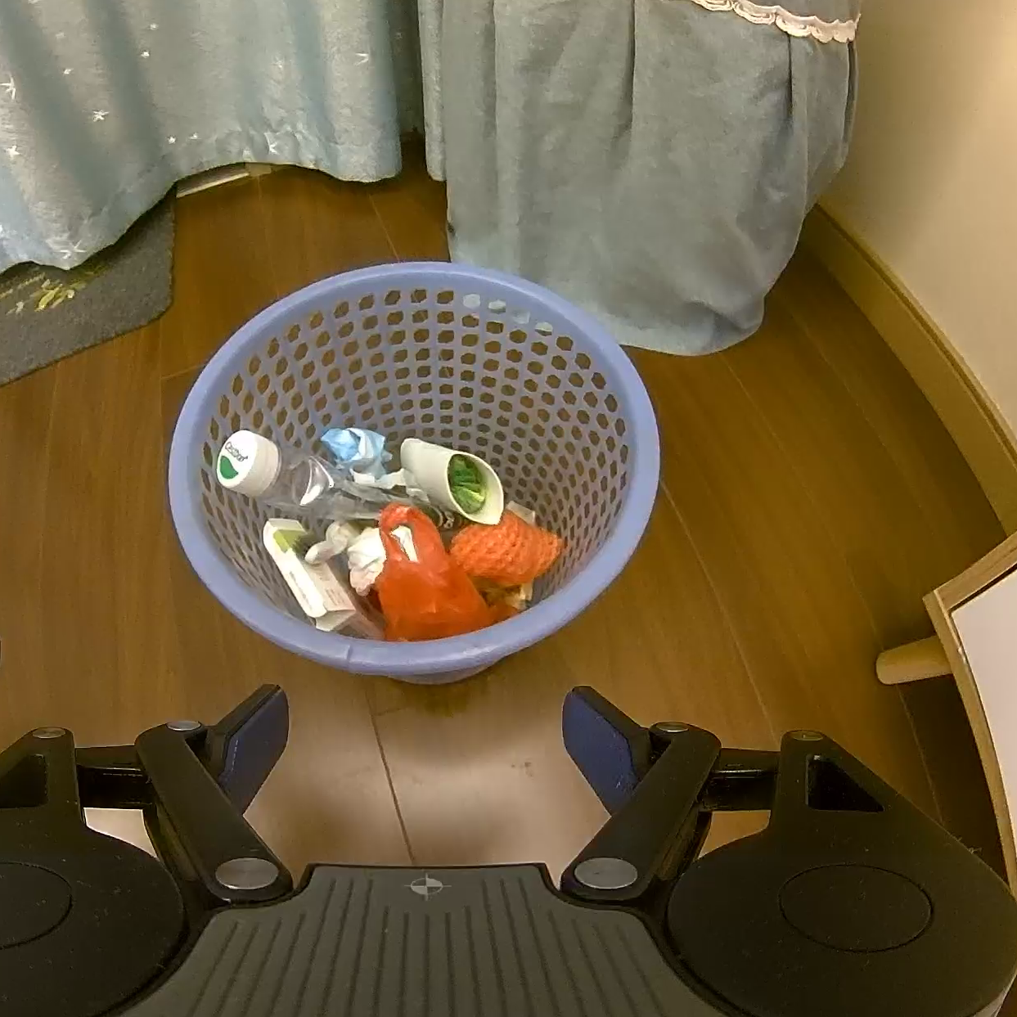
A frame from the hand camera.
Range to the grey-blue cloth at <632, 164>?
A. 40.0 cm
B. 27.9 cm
A
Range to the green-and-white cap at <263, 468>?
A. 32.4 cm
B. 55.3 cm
A
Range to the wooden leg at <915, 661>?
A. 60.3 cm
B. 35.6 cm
B
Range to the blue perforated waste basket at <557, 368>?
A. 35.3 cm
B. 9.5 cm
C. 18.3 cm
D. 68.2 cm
A
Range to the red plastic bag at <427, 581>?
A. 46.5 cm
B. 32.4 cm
B
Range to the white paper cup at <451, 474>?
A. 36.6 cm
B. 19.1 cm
A
